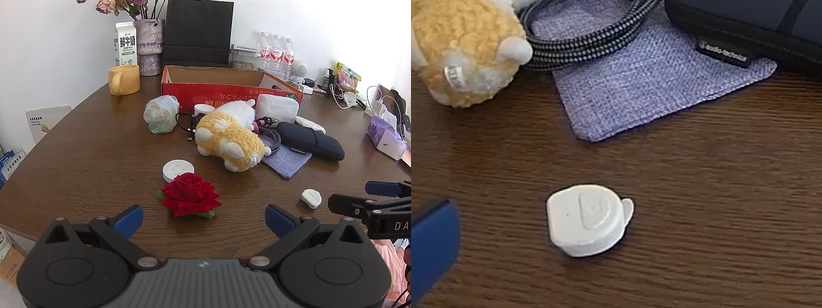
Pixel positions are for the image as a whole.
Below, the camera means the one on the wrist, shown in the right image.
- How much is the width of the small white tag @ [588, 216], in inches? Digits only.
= 1.2
